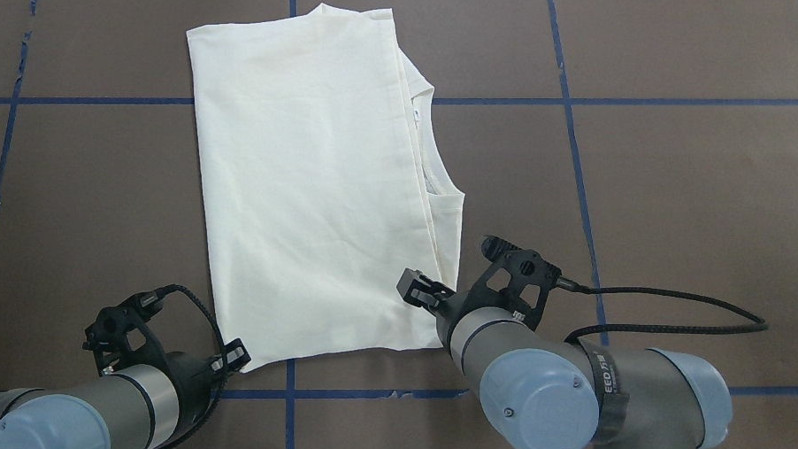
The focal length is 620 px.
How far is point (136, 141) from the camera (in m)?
0.87
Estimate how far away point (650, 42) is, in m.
0.94
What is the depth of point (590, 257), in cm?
82.0
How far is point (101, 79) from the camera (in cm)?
90.8
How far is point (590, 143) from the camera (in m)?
0.88
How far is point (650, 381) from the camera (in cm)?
48.5
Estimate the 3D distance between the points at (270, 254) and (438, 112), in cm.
31.9
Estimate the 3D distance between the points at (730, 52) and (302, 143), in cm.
66.5
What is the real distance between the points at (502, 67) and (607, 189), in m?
0.23
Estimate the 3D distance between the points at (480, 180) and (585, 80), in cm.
23.1
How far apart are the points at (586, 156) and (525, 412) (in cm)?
51.6
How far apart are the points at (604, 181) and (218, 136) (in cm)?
54.1
